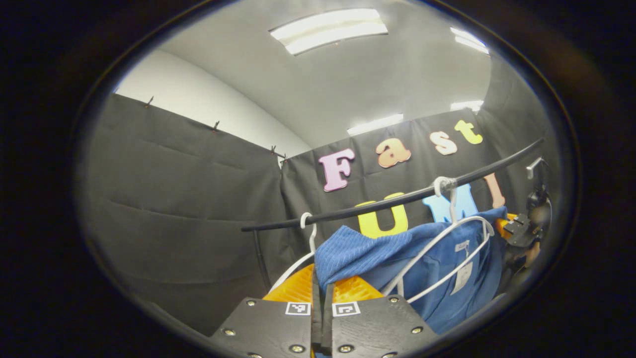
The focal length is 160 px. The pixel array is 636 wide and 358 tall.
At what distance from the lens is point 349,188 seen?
103.8 centimetres

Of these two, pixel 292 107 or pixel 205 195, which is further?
pixel 292 107

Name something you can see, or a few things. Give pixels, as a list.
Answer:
- smaller ceiling light (468, 40)
- long white ceiling light panel (329, 30)

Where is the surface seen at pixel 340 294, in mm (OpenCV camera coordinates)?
(16, 87, 82)

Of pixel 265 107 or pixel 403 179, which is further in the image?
pixel 265 107

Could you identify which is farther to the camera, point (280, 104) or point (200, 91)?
point (280, 104)

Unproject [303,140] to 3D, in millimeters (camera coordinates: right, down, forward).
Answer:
(-260, -943, 3110)

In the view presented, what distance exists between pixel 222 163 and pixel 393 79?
250.7 cm

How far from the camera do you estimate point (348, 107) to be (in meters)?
2.401

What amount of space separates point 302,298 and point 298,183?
1164 millimetres

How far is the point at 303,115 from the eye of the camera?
242.7 centimetres

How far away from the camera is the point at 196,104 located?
0.955 meters

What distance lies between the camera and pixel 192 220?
1.929ft

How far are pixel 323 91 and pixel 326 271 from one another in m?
2.436

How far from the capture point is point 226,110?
1.314 meters

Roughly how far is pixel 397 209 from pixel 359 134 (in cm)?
72.7

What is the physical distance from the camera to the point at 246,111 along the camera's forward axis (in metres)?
1.632

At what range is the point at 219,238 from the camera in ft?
2.208
